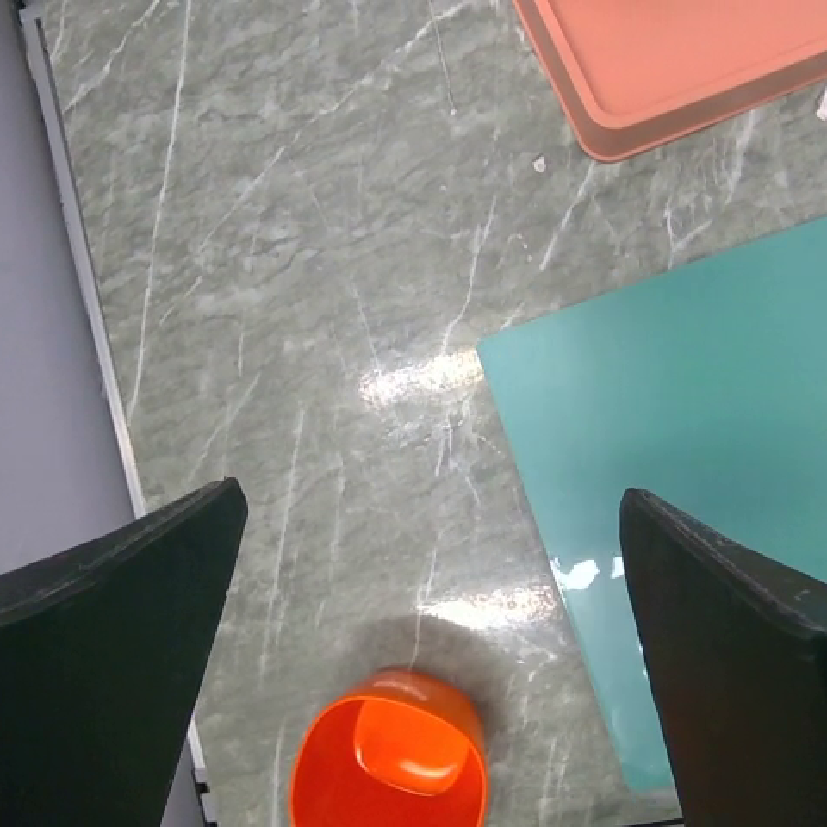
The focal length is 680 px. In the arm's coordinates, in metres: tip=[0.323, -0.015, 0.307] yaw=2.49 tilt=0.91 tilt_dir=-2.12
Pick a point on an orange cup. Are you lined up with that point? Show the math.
Orange cup: at (390, 757)
Where the gripper would land if it went straight down: (508, 457)
Offset right in the picture: about -0.079 m
Offset up in the picture: about -0.205 m
Picture right, in the arm's axes = (cos(yaw), sin(yaw)) = (cos(2.49), sin(2.49)) = (-0.795, 0.606)
Picture up, in the arm's axes = (-sin(yaw), cos(yaw)) = (-0.606, -0.795)
Move = offset right * picture right + offset up * picture up = -0.079 * (-0.795, 0.606) + (-0.205) * (-0.606, -0.795) = (0.187, 0.115) m
Target = tip + move = (0.323, -0.015) + (0.187, 0.115) = (0.510, 0.100) m
Distance to move = sqrt(0.187^2 + 0.115^2) = 0.220 m
Lined up (within 0.02 m)? 0.220 >= 0.02, so no
